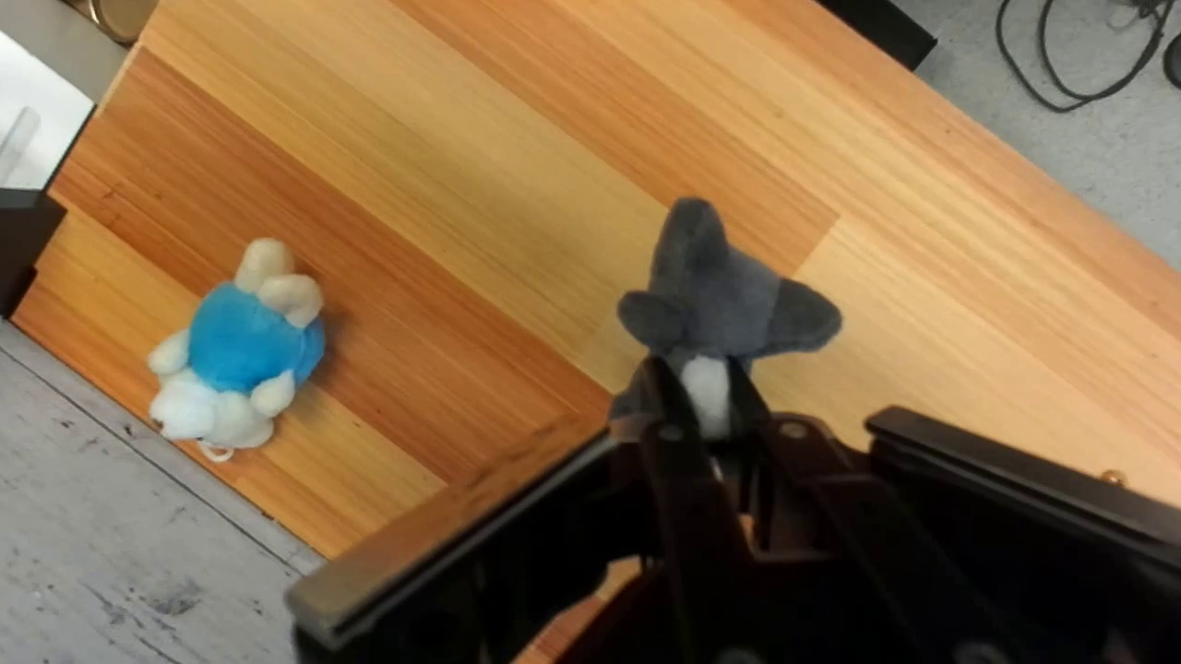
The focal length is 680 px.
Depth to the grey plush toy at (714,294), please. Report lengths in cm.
17.2 cm
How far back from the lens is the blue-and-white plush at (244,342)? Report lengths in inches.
8.2 in
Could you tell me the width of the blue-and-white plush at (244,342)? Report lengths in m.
0.040 m
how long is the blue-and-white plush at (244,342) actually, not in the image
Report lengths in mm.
67 mm
